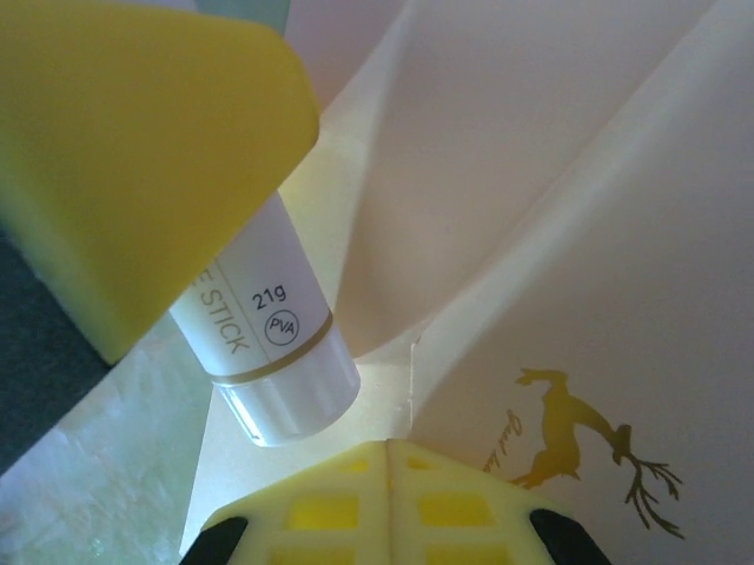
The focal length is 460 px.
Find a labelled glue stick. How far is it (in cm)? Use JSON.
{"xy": [252, 317], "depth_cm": 7.0}
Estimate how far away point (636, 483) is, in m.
0.06
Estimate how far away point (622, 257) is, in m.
0.06
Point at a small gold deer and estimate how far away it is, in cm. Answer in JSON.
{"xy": [567, 412], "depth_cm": 6.8}
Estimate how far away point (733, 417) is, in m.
0.06
